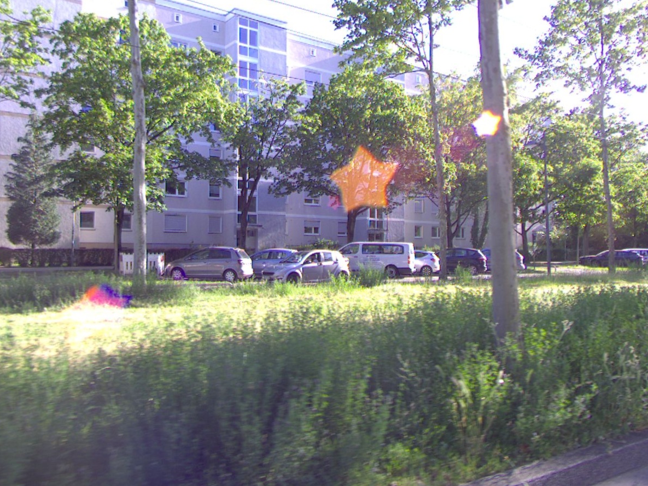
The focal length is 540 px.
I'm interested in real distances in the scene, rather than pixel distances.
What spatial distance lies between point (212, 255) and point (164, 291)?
11703 mm

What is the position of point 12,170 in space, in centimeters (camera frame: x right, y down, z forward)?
(-1909, -430, 3090)

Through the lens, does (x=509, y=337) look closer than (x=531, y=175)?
Yes

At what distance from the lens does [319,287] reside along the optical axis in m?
15.2

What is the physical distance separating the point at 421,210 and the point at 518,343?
57.7 metres

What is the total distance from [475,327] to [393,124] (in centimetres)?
3099

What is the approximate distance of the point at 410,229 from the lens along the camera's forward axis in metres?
60.6

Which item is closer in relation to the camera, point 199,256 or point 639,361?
point 639,361

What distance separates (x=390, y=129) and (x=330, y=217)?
21.6 meters

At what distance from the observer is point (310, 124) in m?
34.6

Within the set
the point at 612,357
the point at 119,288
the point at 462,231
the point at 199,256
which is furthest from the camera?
the point at 462,231

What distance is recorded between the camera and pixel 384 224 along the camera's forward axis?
1845 inches

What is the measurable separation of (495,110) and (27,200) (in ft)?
105

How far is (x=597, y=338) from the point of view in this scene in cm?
499

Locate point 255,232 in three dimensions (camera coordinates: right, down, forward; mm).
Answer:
(-5956, -859, 45808)

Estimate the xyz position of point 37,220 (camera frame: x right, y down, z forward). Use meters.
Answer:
(-17.21, -1.32, 30.54)

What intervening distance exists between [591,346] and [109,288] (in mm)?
9969

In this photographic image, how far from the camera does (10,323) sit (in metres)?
7.85

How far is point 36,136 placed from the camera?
1249 inches

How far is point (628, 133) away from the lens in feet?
171

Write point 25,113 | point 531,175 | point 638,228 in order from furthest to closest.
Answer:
point 638,228 → point 531,175 → point 25,113

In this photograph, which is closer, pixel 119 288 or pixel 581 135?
pixel 119 288

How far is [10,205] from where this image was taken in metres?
30.4
